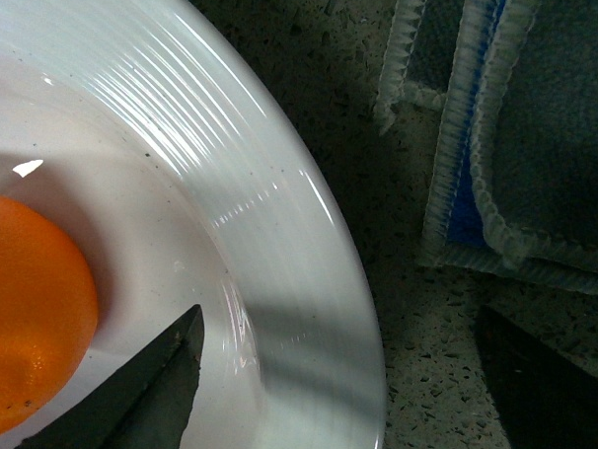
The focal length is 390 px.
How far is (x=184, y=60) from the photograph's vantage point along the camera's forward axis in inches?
2.74

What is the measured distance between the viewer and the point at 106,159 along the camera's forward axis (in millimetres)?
109

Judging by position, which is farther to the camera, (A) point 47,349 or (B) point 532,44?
(A) point 47,349

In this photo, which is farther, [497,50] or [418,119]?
[418,119]

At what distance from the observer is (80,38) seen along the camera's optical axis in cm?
7.4

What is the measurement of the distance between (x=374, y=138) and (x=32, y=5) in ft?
0.244

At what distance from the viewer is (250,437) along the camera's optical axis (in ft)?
0.368

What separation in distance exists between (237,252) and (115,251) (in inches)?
2.26

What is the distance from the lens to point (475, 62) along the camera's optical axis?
2.97 inches

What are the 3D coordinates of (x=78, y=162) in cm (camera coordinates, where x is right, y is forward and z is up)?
(-6.3, 11.2, 1.8)

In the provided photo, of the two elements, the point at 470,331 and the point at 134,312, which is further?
the point at 134,312

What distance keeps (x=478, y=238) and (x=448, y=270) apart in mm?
13

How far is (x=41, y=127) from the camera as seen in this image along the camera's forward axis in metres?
0.109

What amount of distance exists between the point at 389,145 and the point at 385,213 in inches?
0.68

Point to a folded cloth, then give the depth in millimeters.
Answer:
(536,133), 78 millimeters

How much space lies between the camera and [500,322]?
96 mm

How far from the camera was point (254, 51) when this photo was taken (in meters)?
0.096

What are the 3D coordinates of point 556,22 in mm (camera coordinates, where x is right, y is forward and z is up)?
(45, 69, 36)
